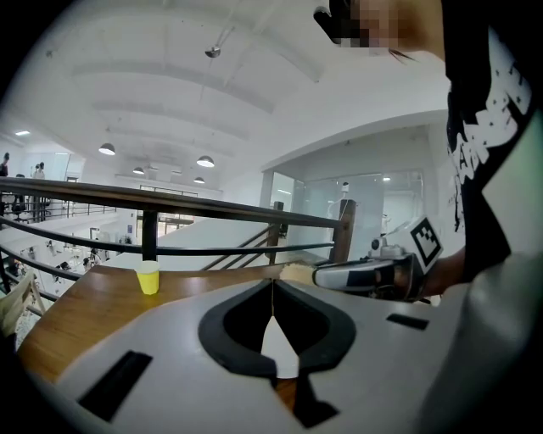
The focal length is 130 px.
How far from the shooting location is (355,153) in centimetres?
263.4

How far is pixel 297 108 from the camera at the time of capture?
2.081 meters

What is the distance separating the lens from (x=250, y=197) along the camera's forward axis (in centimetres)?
378.4

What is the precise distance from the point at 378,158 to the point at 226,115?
13.142ft

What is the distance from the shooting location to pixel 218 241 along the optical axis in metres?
1.962

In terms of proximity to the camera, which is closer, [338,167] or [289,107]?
[289,107]

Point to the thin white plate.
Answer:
(277, 344)

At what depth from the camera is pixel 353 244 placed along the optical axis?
2897 millimetres

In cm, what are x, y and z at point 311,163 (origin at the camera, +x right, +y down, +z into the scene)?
(130.2, -169.1, 379.5)

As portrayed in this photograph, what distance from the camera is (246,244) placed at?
224.3 centimetres

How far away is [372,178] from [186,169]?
22.618ft

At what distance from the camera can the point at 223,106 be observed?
8.427 feet

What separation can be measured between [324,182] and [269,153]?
78.20 inches

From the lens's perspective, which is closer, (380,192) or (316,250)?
(380,192)

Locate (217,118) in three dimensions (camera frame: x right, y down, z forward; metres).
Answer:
(-1.512, -2.797, 2.965)

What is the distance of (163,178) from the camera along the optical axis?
4.456m

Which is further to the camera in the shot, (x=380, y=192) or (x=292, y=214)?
(x=380, y=192)

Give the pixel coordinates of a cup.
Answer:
(148,276)

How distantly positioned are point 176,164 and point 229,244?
523.7cm
